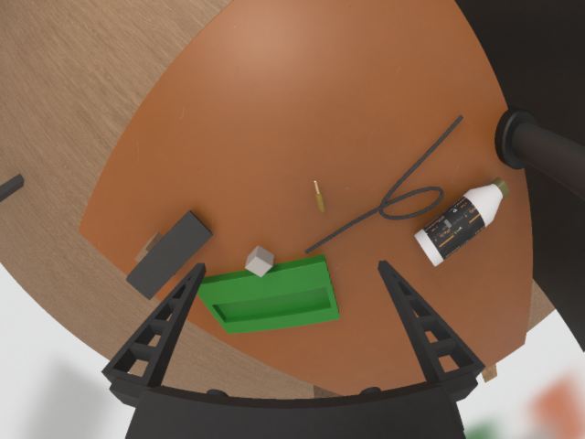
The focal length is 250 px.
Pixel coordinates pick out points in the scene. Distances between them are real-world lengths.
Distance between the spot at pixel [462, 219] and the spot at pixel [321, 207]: 0.185 m
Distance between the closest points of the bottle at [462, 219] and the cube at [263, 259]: 0.198 m
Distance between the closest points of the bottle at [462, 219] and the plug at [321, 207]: 0.131 m
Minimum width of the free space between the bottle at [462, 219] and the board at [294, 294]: 0.129 m
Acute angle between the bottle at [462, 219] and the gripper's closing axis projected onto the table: 44 degrees
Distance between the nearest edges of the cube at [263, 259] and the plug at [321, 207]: 0.095 m
